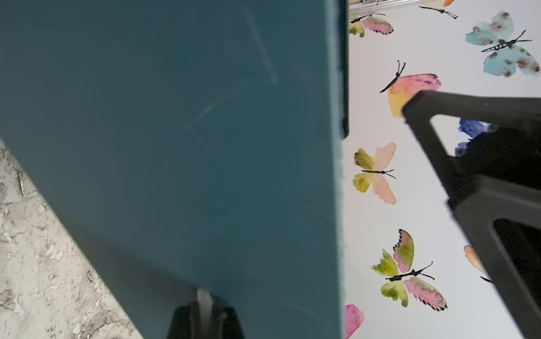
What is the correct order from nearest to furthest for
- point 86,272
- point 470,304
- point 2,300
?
1. point 2,300
2. point 86,272
3. point 470,304

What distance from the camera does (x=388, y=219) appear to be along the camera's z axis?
803 mm

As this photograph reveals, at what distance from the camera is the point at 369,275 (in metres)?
0.783

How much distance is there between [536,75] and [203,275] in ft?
3.078

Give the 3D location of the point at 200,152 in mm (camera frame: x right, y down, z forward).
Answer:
(-15, -3, 72)

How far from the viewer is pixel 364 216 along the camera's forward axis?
2.659 ft

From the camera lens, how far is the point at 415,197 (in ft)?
2.648

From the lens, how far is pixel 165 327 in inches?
4.89

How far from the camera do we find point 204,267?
96 mm

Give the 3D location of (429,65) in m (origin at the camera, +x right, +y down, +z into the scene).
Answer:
(0.352, -0.227, 0.869)

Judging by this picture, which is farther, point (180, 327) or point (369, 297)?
point (369, 297)

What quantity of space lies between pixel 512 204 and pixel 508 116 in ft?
0.233

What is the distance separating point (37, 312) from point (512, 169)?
1.010 ft

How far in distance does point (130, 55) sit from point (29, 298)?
0.829ft

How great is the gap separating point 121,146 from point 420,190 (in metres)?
0.806

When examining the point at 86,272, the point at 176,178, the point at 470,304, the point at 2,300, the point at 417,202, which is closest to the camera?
the point at 176,178

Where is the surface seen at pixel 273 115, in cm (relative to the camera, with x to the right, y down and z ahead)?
(0.0, -0.9, 6.3)

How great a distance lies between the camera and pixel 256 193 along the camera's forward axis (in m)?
0.076

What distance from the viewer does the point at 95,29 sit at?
0.184 feet

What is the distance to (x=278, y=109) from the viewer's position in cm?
6.3

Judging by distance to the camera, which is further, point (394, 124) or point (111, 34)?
point (394, 124)

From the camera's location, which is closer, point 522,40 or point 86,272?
point 86,272

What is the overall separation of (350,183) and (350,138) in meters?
0.099
